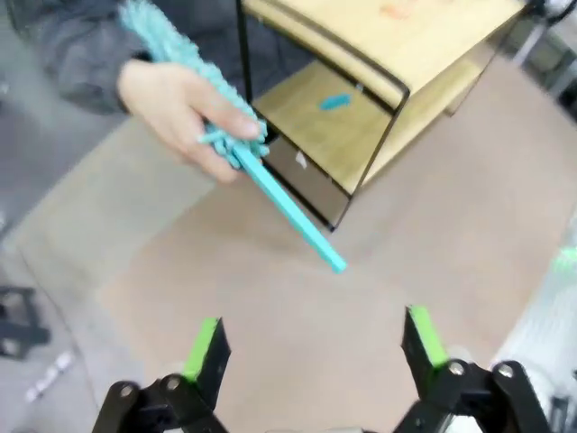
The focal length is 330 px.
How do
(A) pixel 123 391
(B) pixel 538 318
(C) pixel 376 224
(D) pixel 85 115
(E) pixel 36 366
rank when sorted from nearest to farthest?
(A) pixel 123 391
(C) pixel 376 224
(B) pixel 538 318
(E) pixel 36 366
(D) pixel 85 115

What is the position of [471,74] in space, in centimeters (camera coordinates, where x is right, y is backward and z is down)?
(33.1, -49.7, -27.2)

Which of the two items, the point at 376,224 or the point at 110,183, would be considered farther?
the point at 110,183

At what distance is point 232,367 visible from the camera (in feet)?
1.577

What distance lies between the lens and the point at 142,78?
0.250m

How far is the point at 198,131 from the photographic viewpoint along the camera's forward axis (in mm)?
256

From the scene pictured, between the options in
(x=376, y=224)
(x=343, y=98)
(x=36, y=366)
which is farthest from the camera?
(x=36, y=366)

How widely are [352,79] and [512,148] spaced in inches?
24.22

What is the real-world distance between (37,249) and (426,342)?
6.373 ft

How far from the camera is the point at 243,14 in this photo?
29.8 centimetres

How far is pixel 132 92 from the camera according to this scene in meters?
0.256

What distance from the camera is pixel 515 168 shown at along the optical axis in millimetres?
624

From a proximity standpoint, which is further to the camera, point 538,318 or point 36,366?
point 36,366

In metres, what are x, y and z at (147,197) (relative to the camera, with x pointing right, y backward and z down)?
(-0.704, -1.489, -0.122)

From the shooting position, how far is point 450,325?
51.2 cm

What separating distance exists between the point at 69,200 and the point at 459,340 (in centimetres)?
182.5

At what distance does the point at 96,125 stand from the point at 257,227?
1.597 m

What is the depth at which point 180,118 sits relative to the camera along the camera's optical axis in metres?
0.251

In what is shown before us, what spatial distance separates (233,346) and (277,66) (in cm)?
54.5

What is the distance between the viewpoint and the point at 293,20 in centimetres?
27.0

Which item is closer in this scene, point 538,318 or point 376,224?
point 376,224

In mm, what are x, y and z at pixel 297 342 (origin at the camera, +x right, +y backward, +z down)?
(10, -499, 191)

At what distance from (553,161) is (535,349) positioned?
484 mm
